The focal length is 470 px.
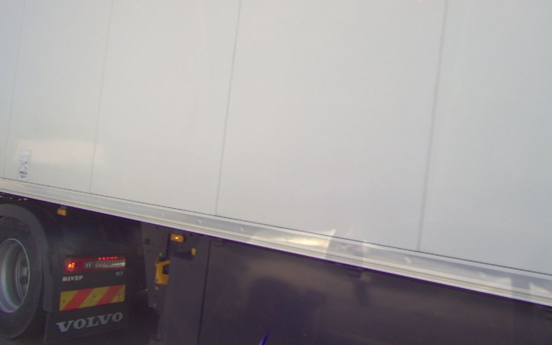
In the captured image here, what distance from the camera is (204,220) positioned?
270 centimetres

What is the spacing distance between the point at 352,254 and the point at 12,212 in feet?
13.5

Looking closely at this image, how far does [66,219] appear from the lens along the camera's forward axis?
5.06m

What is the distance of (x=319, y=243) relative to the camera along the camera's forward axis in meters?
2.18

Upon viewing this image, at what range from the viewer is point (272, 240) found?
237 cm

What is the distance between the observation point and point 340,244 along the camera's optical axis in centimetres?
217

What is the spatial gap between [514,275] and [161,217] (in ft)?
6.62

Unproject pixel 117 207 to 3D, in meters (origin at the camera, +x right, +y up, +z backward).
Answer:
(-1.03, -0.22, -3.17)

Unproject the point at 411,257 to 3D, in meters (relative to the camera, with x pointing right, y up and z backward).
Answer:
(0.59, -0.35, -1.95)

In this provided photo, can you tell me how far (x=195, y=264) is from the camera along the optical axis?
126 inches

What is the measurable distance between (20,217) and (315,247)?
11.5 feet

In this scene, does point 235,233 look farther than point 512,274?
Yes

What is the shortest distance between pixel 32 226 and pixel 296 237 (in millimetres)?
2843

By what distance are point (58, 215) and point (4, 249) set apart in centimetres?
96

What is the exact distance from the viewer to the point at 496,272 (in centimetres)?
172

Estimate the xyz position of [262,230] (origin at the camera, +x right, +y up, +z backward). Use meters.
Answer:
(-0.06, -0.29, -2.45)

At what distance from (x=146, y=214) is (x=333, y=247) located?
1.37m

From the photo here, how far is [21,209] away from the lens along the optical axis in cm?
506

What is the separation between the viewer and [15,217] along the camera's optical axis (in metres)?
4.49
